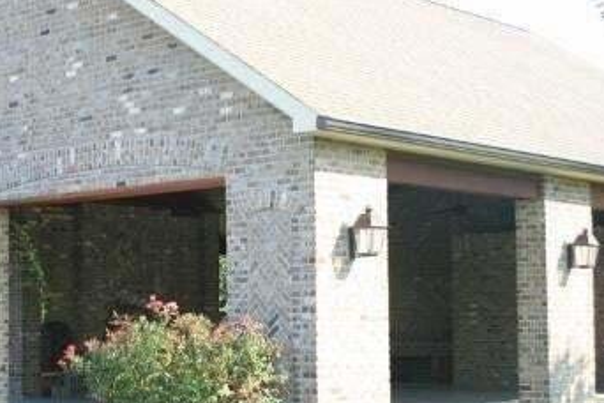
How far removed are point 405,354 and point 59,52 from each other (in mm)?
12561

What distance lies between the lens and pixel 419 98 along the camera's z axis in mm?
15735

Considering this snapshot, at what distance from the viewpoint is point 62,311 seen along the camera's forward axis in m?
22.9

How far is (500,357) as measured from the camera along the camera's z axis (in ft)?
82.2

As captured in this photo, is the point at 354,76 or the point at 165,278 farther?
the point at 165,278

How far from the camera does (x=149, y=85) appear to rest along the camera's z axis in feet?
48.0

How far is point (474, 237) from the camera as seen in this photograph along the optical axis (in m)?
25.7

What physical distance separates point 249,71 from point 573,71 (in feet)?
42.1

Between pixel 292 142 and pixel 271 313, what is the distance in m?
1.75

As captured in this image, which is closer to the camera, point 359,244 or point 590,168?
point 359,244

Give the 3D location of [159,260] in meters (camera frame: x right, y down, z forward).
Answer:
(-2.66, 1.11, 24.79)

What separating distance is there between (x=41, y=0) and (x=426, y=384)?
12.8 m

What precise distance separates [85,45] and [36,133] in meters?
1.29

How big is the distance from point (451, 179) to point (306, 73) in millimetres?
2206

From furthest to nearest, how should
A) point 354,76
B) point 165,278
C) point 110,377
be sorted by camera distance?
point 165,278 → point 354,76 → point 110,377

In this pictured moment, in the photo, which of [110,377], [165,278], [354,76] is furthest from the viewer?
[165,278]

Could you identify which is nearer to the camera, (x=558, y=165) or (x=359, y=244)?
(x=359, y=244)

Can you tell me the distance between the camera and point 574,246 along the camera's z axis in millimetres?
16997

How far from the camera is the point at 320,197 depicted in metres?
13.2

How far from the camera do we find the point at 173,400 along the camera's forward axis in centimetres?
1242

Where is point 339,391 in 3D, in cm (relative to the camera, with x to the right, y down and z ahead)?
(38, 191, 1340)

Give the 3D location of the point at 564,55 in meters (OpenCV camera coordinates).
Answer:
(5.12, -2.85, 26.37)

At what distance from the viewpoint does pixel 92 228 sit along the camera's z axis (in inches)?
915
